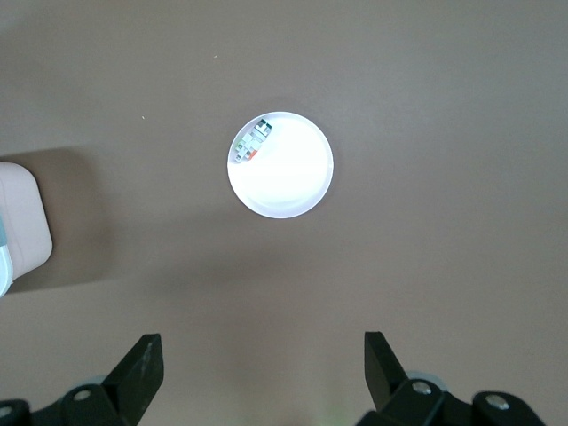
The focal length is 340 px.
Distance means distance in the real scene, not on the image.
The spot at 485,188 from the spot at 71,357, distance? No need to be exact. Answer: I'd say 86cm.
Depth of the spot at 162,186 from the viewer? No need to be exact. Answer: Roughly 63cm.
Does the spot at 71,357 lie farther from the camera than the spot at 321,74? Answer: Yep.
